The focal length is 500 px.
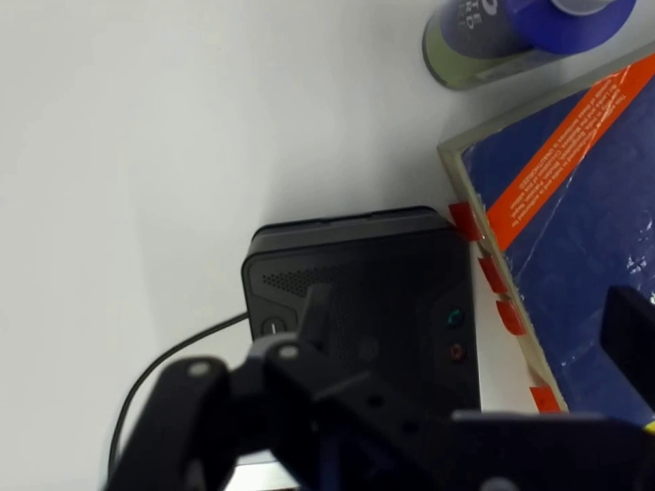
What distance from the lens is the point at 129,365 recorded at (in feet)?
1.106

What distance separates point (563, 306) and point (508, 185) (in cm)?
8.4

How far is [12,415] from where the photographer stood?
1.125 ft

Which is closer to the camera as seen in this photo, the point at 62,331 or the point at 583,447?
the point at 583,447

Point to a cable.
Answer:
(191, 340)

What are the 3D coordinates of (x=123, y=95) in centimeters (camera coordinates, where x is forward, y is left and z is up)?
(30.3, 11.8, 8.7)

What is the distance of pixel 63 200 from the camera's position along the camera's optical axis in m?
0.315

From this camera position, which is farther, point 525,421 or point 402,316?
point 402,316

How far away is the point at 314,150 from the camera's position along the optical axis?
311 mm

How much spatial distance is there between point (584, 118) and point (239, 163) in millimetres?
203

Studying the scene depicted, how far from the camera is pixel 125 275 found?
0.325m

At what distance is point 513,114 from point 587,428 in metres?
0.239

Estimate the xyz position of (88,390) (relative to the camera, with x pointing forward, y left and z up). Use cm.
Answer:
(34.0, 15.4, -9.4)

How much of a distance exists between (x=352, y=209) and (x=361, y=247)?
0.227 ft

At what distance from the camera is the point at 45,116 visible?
0.305m

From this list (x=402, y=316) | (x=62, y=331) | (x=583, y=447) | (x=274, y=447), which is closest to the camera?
(x=583, y=447)

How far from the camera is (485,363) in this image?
1.132ft

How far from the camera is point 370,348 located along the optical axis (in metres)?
0.266
